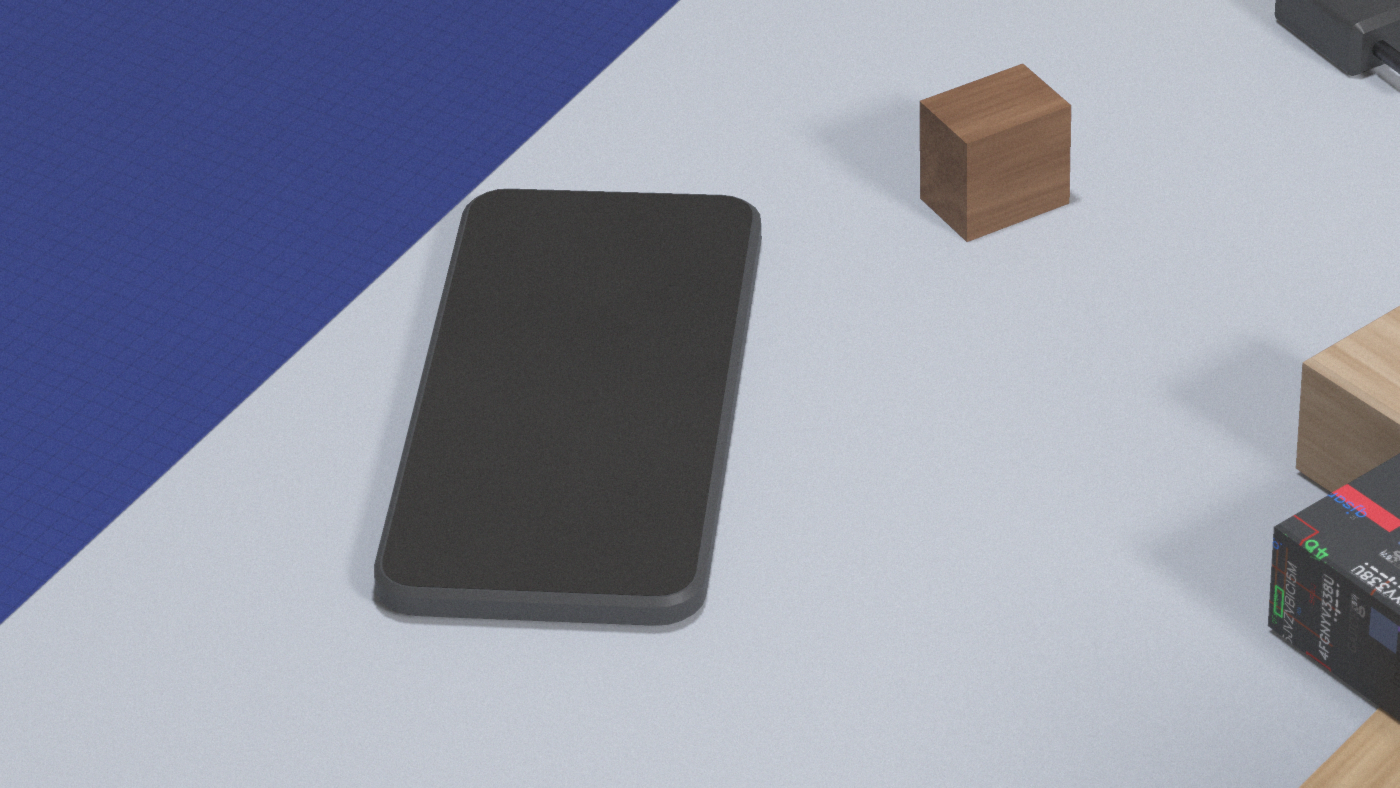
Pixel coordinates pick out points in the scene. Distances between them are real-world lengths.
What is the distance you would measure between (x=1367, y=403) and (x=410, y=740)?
0.217 meters

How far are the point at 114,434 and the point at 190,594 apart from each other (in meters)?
1.393

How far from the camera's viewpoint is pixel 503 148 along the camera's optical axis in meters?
2.487

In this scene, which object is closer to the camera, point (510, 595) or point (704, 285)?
point (510, 595)

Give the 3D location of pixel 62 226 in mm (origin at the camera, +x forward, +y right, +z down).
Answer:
(2443, -372, -98)

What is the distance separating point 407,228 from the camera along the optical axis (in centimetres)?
242.8

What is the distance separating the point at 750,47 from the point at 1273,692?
270 millimetres

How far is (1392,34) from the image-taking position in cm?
104.6

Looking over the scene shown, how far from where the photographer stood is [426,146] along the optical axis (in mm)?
2492

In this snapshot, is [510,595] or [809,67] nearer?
[510,595]

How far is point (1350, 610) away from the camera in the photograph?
86.2cm

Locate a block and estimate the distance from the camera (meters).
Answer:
(995, 152), 0.990 meters

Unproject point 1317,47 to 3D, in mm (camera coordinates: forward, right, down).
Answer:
(1056, 156, -87)

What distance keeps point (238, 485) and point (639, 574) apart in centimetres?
10.2

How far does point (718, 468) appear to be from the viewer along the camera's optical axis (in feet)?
3.042

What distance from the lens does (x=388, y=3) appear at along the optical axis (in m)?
2.615

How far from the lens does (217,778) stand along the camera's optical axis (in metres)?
0.866

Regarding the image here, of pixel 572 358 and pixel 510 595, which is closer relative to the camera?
pixel 510 595
